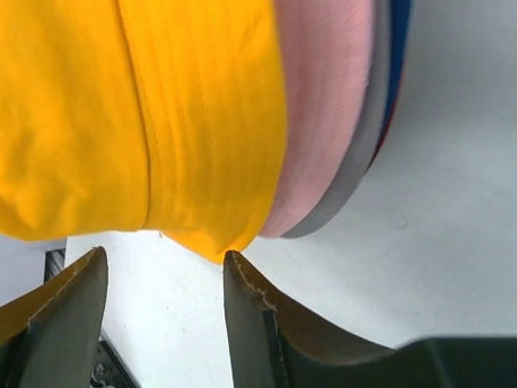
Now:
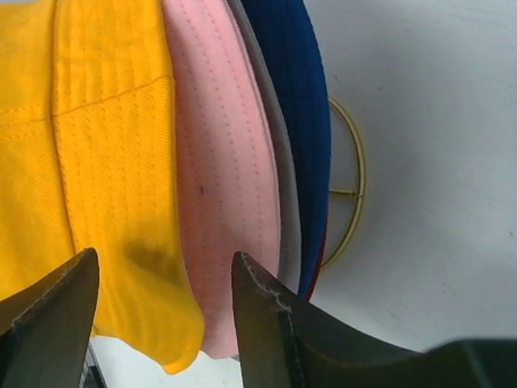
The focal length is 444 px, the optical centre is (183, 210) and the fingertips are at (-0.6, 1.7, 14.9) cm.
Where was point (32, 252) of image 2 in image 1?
[84, 82]
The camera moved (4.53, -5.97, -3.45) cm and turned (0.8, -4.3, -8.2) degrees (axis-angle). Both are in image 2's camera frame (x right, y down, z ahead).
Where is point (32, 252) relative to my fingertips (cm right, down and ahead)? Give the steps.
In image 1: (84, 82)
Lens distortion: small
Corrected for the turn = (84, 82) rotated by (-0.8, 4.3, 8.2) degrees = (137, 80)
Parallax in y = 80 - 252 = -172 px
Pixels from centre = 80 - 210 = -130 px
Depth = (focal length · move down - pixels from centre · move ahead) / parallax = (444 · (-5.97) - (-130) · (-3.45)) / (-172) = (-2650.68 - 448.5) / (-172) = -3099.18 / (-172) = 18.0 cm
Right of the camera = (x - centre x) · depth / focal length = (32 - 183) · 18.0 / 444 = -6.1 cm
Down from the camera = (y - centre y) · depth / focal length = (252 - 210) · 18.0 / 444 = 1.7 cm
From the fingertips = (right, down, depth) - fingertips = (-6.1, 1.7, 18.0) - (-0.6, 1.7, 14.9) = (-5.5, 0.0, 3.1) cm
Between the fingers? no
